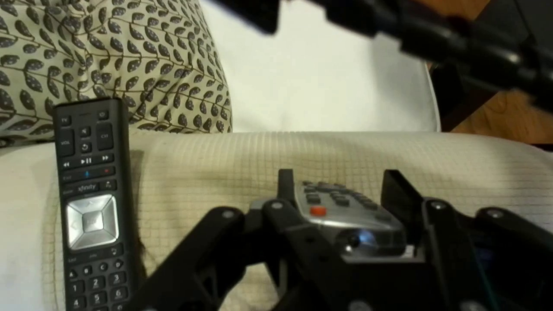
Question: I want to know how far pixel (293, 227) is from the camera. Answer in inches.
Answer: roughly 4.1 inches

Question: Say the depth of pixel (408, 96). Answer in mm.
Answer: roughly 545 millimetres

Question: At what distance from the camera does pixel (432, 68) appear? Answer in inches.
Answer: roughly 24.4 inches

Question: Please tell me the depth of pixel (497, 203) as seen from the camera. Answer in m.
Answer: roughly 0.276 metres

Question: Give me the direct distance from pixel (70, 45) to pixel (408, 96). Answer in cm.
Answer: roughly 49.6 centimetres

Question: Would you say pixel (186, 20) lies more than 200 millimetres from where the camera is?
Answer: yes

